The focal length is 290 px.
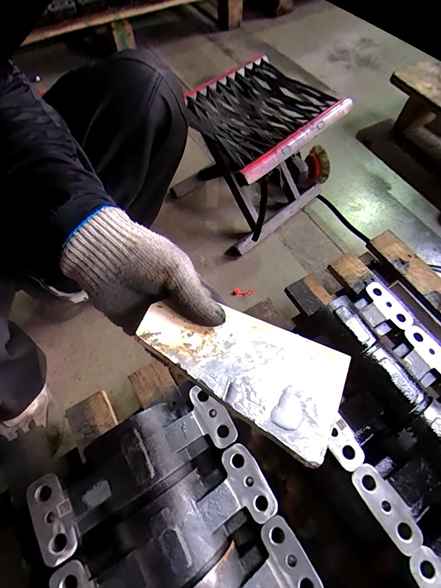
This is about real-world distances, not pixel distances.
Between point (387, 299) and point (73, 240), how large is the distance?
45.3 centimetres

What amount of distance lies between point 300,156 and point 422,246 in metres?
0.41

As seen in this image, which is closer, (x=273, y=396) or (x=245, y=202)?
(x=273, y=396)

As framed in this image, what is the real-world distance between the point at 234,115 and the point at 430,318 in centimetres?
60.2

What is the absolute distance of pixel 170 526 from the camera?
30.0cm

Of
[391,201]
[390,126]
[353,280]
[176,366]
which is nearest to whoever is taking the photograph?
[176,366]

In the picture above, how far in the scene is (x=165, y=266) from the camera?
241 mm

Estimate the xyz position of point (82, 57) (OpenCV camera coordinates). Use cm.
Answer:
(-52.7, -90.0, 112.3)

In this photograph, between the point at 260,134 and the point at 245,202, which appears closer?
the point at 260,134

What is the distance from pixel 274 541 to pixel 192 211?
69.6cm

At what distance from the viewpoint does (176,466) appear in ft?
1.12

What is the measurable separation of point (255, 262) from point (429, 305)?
0.36 metres

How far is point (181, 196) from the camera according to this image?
829 millimetres

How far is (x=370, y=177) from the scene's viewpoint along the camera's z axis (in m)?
0.96

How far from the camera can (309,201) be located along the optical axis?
85.5 cm

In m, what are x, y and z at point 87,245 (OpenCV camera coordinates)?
(-0.111, -0.040, 0.245)

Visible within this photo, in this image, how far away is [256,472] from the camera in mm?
358

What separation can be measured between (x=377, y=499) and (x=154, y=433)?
25.7 cm

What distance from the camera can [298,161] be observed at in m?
0.84

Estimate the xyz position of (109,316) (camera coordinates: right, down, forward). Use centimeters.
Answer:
(-10.2, 2.1, 27.2)

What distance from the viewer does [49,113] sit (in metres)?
0.30

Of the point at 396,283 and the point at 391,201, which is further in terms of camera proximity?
the point at 391,201

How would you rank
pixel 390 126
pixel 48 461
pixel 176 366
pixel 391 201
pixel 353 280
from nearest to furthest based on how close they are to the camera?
pixel 176 366 → pixel 48 461 → pixel 353 280 → pixel 391 201 → pixel 390 126
